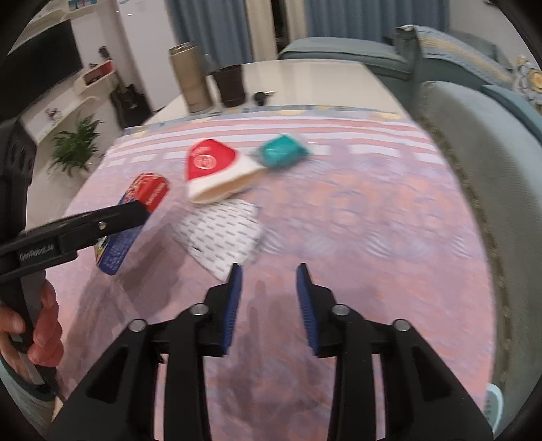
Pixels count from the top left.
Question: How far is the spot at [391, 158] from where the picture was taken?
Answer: About 9.1 inches from the camera.

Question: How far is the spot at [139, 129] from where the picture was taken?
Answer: About 18.0 inches from the camera.

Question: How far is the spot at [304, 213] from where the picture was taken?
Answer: About 8.0 inches from the camera.

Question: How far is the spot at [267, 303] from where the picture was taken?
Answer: About 6.1 inches from the camera.

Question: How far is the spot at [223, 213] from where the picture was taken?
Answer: About 8.6 inches from the camera.

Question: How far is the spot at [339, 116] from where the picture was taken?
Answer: About 12.6 inches from the camera.

